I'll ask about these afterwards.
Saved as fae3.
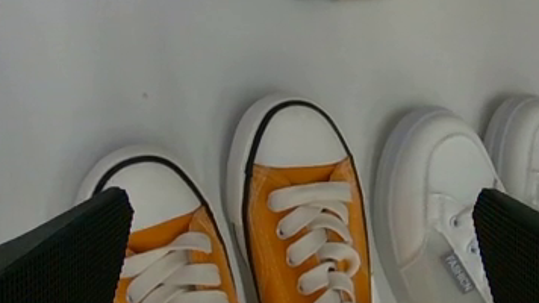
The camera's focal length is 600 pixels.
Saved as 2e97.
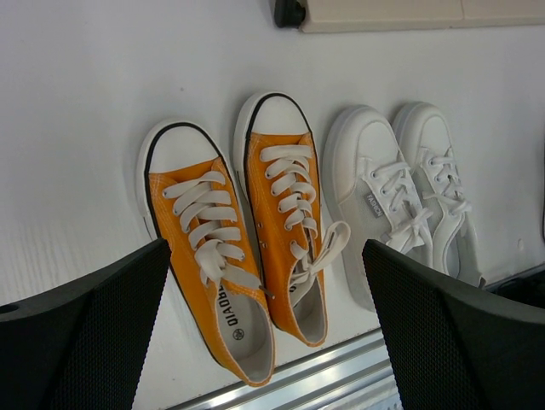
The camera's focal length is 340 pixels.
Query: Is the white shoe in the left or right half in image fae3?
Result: right
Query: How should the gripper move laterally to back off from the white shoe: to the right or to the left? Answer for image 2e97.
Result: left
